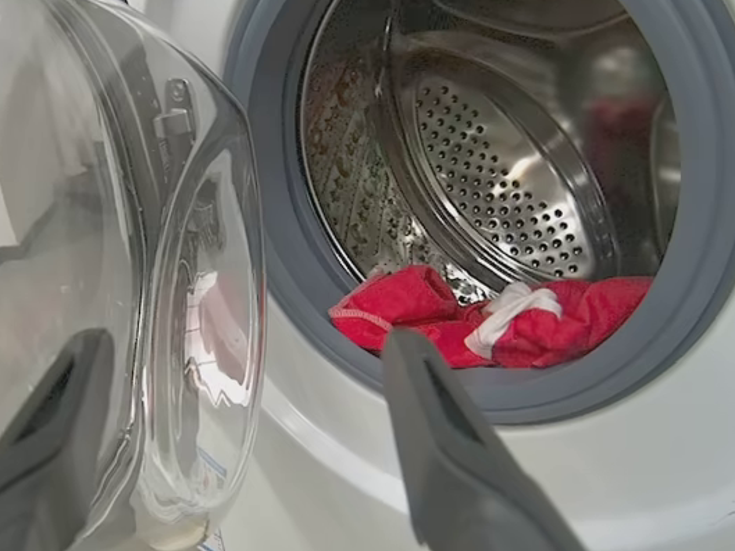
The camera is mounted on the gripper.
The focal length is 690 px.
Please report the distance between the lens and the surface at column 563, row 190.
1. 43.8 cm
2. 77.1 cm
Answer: 2.
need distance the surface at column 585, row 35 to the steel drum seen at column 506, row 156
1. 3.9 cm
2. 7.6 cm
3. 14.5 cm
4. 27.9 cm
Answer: 3.
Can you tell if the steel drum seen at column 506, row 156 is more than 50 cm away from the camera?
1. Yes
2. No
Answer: 1.
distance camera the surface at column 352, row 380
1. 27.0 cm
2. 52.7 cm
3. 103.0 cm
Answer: 2.
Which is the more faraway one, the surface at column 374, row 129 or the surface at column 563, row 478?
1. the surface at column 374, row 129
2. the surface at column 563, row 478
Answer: 1.
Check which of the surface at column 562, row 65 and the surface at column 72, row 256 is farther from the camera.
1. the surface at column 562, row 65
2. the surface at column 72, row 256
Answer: 1.
